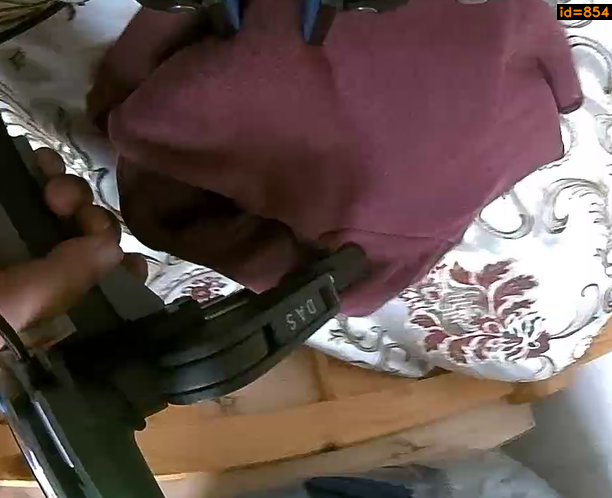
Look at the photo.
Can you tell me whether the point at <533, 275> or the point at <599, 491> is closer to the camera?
the point at <533, 275>
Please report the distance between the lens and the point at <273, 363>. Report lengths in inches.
about 7.0 inches
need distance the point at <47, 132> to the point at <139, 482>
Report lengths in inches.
about 7.4 inches
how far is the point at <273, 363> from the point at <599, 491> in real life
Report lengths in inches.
about 29.4 inches
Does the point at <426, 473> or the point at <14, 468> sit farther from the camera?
the point at <426, 473>
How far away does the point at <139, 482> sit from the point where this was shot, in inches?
about 6.0 inches
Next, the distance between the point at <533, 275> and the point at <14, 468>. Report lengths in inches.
about 19.8 inches
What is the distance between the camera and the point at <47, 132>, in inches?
about 9.5 inches
